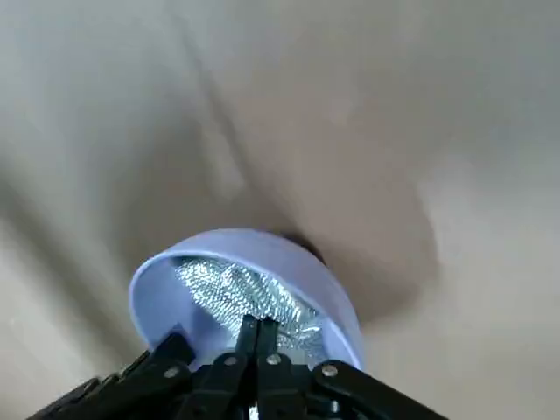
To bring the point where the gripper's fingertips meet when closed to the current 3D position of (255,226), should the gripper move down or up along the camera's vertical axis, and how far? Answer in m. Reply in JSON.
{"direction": "up", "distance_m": 0.046}

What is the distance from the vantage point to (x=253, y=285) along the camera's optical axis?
0.168 m

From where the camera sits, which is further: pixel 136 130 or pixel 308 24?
pixel 136 130

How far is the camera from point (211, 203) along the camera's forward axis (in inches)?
8.33

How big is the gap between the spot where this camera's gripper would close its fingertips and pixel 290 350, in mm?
31

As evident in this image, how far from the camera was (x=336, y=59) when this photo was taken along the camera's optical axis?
0.141 m

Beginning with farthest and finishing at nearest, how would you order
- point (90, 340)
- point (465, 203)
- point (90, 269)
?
point (90, 340), point (90, 269), point (465, 203)

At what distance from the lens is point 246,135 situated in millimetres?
177

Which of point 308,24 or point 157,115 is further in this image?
point 157,115

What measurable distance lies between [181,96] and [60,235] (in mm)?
205

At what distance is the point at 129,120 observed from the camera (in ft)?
0.659

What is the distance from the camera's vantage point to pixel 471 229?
159 mm

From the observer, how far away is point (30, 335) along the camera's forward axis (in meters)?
0.466

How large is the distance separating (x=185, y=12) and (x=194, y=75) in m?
0.028

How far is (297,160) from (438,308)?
0.376 ft

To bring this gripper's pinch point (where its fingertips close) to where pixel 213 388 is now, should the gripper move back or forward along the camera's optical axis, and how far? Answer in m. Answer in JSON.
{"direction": "back", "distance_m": 0.064}

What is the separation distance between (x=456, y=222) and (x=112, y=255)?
0.260 m

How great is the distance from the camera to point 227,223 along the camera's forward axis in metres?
0.215

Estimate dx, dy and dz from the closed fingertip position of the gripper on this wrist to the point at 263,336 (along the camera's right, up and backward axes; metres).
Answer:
(0.002, 0.008, 0.029)

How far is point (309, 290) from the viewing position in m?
0.140

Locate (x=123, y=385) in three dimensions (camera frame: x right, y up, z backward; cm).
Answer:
(-4.5, -5.0, -9.6)

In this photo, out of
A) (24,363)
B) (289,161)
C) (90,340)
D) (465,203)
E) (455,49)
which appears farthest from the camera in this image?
(24,363)

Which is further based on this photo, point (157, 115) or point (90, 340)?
point (90, 340)

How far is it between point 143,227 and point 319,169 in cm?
14.8

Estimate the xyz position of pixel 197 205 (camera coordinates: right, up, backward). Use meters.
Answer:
(-0.053, 0.004, -0.216)

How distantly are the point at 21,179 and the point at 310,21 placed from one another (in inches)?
10.63

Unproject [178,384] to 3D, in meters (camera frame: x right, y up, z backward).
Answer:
(-0.030, -0.051, -0.098)
